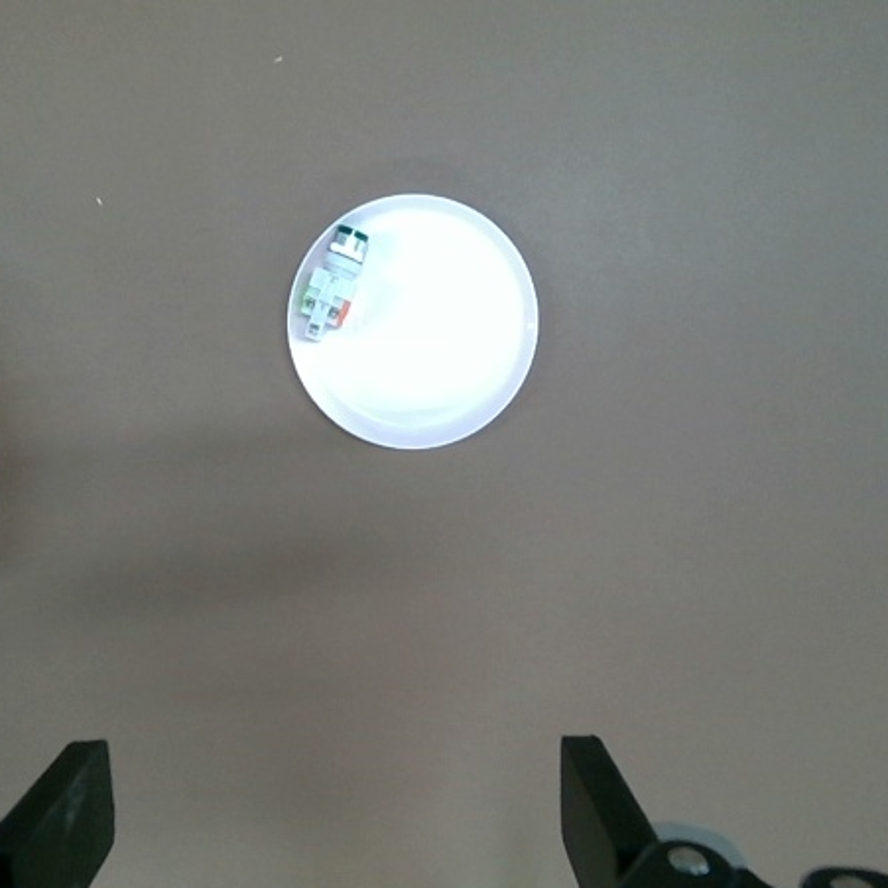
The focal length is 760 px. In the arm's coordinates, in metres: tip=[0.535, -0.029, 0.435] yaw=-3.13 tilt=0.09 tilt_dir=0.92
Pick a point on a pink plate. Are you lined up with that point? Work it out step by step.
Pink plate: pixel (442, 355)
Going straight down, the gripper lands at: (397, 448)
Offset right in the image ≈ 0.035 m
Offset up in the image ≈ 0.071 m
Image right, in the arm's axes = (cos(yaw), sin(yaw)) = (cos(-3.13), sin(-3.13)) = (-1.000, -0.012)
Image up, in the arm's axes = (-sin(yaw), cos(yaw)) = (0.012, -1.000)
Move = offset right · image right + offset up · image up = 0.035 · (-1.000, -0.012) + 0.071 · (0.012, -1.000) = (-0.034, -0.071) m
Goal = tip + move = (0.535, -0.029) + (-0.034, -0.071) = (0.501, -0.100) m
Length of the move = √((-0.034)² + (-0.071)²) = 0.079 m
Lined up (within 0.02 m)? 0.079 ≥ 0.02, so no
